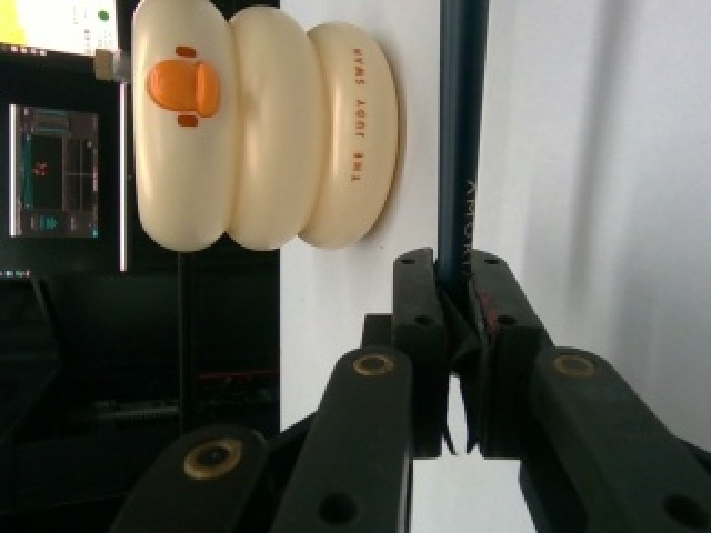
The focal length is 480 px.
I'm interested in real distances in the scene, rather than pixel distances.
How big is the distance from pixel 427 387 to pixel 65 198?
1489mm

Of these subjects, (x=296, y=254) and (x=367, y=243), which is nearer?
(x=367, y=243)

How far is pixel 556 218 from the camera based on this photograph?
0.119 metres

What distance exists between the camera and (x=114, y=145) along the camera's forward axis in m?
1.374

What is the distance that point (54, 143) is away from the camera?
1.329 metres

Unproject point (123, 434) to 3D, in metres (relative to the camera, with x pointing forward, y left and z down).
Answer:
(1.369, 0.629, 0.458)

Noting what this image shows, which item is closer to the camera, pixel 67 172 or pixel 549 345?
pixel 549 345

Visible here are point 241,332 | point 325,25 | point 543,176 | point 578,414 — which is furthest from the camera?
point 241,332

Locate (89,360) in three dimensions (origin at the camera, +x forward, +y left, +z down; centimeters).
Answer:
(152.1, 79.4, 28.5)

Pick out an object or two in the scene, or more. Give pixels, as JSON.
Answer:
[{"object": "brush", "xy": [461, 156]}]

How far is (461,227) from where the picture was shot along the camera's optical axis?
0.091m

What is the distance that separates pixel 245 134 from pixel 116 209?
4.433 feet

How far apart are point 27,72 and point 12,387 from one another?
1.094 m

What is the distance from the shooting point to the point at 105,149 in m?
1.368

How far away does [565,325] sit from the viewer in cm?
11.7

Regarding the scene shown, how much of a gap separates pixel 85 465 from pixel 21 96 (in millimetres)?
967

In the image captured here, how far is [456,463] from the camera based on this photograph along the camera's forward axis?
16.6cm

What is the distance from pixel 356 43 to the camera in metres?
0.192
